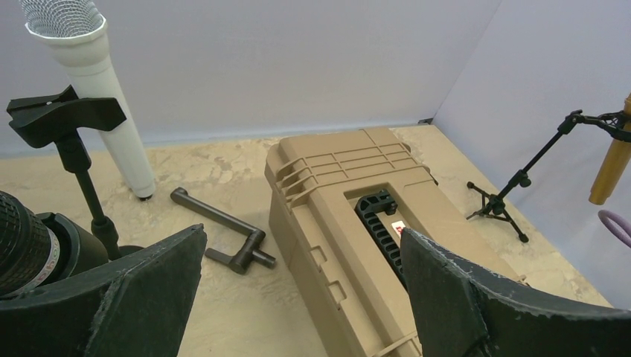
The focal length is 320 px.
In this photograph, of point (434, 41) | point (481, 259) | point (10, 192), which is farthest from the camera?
point (434, 41)

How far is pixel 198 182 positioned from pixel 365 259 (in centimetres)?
42.7

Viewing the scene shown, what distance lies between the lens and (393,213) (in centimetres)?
43.2

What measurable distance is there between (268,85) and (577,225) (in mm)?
793

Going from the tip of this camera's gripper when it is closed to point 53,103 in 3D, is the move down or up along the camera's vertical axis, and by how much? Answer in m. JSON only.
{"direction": "up", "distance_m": 0.090}

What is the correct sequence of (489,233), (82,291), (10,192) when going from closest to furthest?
1. (82,291)
2. (10,192)
3. (489,233)

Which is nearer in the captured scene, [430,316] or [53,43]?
[430,316]

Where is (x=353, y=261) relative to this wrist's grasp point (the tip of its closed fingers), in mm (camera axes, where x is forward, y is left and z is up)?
(209, -44, -65)

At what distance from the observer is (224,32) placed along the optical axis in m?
0.61

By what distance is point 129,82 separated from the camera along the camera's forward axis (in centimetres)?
60.4

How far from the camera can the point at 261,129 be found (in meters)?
0.81

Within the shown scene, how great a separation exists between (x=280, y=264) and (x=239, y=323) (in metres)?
0.12

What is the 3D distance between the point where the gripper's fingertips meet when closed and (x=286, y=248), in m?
0.39

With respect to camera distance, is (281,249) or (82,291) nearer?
(82,291)

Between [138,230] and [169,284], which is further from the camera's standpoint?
[138,230]

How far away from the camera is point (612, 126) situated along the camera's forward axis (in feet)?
1.77

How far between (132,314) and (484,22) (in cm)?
102.9

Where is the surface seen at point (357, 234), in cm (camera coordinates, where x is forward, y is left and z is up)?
(37.7, -4.4, -6.3)

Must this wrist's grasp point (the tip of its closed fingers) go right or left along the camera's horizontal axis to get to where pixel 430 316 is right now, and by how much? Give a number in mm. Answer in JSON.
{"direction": "right", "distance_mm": 46}

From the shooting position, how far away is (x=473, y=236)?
424 millimetres

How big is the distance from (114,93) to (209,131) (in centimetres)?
47.9

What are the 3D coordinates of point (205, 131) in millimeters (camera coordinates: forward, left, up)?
(744, 269, 117)

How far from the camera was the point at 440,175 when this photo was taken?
2.852 ft

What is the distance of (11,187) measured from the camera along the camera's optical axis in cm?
54.4

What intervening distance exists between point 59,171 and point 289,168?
1.537 feet

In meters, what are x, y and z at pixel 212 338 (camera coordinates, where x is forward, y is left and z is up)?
(0.459, 0.156, -0.227)

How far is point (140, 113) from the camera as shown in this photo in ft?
2.15
